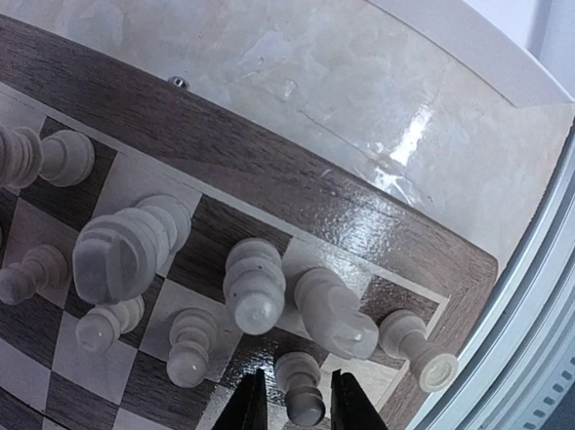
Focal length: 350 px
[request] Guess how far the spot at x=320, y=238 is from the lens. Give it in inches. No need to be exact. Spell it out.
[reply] four inches
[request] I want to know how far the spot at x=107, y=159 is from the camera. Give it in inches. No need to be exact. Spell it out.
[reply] four inches
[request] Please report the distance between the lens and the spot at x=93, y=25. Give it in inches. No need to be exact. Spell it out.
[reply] four inches
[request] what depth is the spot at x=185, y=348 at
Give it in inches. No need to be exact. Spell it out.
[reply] three inches
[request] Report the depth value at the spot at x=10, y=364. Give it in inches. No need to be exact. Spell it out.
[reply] four inches
